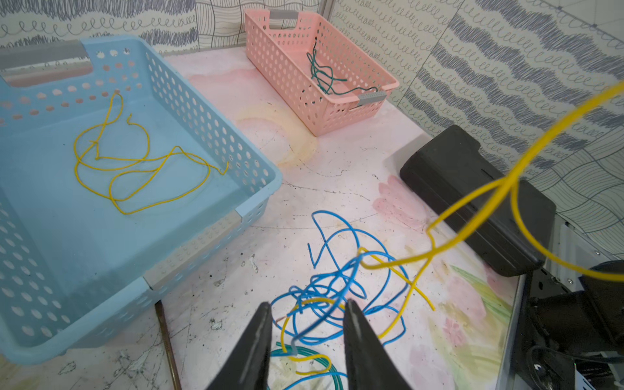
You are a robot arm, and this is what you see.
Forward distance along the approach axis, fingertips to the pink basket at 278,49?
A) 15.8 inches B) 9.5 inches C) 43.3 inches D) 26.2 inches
A) 15.8 inches
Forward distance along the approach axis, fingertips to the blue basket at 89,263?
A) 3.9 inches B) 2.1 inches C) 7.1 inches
A) 3.9 inches
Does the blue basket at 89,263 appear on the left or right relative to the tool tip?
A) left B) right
A) left
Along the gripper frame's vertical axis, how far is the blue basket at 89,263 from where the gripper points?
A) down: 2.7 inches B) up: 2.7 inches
A) down: 2.7 inches
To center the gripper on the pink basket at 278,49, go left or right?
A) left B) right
A) left
